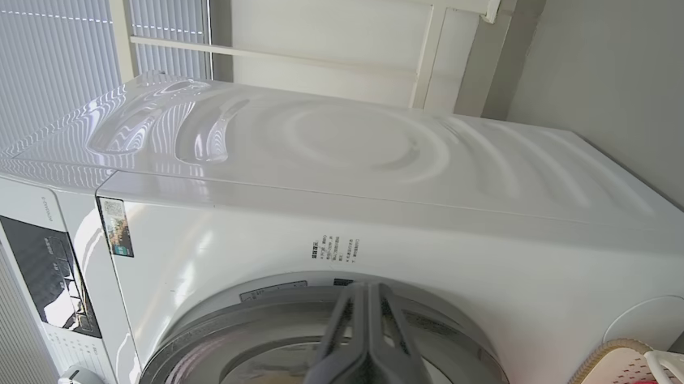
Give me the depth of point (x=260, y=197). 17.0 inches.
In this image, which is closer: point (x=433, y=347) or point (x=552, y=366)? Point (x=433, y=347).
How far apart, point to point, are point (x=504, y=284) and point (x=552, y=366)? 6.1 inches.
